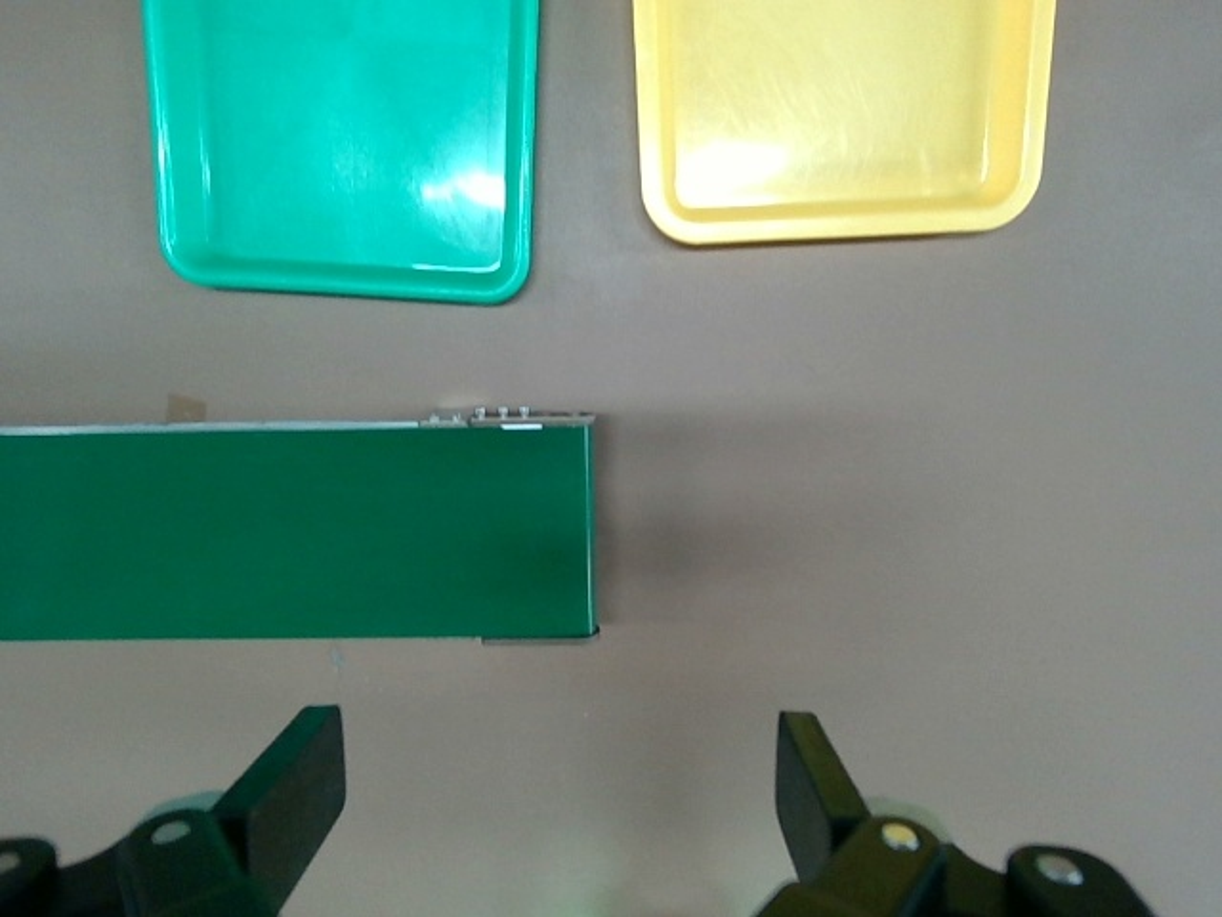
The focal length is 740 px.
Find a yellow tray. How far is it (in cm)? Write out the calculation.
Position in the image: (799, 119)
Edge pixels: (640, 122), (1043, 122)
Size in the image = 1043 − 640 = 403 px
Physical size ≈ 26.5 cm
Distance = focal length × physical size / size in the image = 740 × 26.5 / 403 = 48.7 cm
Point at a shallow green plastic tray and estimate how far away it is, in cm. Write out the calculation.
Position in the image: (346, 142)
Edge pixels: (153, 151), (531, 151)
Size in the image = 531 − 153 = 378 px
Physical size ≈ 25.4 cm
Distance = focal length × physical size / size in the image = 740 × 25.4 / 378 = 49.7 cm
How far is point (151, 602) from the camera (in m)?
0.51
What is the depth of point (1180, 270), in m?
0.53
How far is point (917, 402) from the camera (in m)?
0.55
